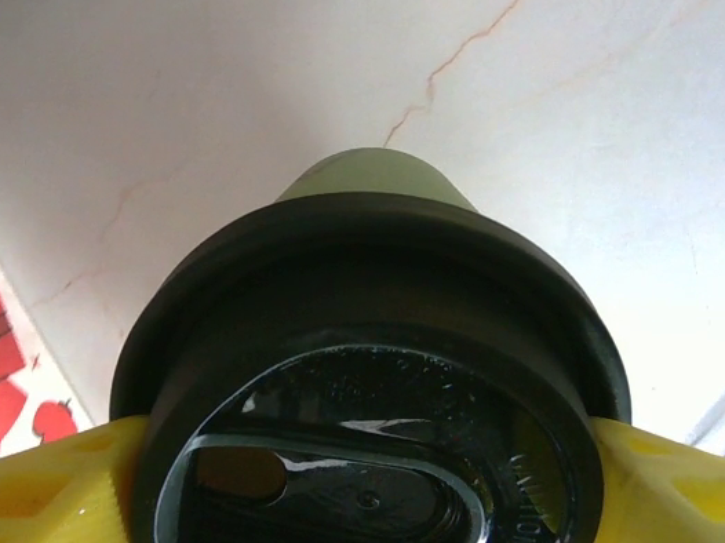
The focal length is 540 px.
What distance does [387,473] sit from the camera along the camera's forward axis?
8.3 cm

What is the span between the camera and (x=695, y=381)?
0.905ft

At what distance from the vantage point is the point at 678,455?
0.078 meters

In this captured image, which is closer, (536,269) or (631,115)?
(536,269)

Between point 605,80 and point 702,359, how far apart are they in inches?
5.99

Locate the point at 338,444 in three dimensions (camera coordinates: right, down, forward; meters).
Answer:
(-0.003, 0.024, 0.077)

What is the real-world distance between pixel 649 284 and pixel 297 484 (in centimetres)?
22.2

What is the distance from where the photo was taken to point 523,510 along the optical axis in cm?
8.3

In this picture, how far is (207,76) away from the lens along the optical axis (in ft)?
0.699

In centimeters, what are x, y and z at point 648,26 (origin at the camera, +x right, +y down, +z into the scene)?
(10.8, -9.3, 20.0)

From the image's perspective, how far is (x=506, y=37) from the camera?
20.3 cm

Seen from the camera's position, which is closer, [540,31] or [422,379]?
[422,379]

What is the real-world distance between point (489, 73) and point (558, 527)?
0.173 m

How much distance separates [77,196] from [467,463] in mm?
221

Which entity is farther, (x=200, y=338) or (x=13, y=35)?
(x=13, y=35)

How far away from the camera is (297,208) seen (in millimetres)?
79

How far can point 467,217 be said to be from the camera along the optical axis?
80 millimetres
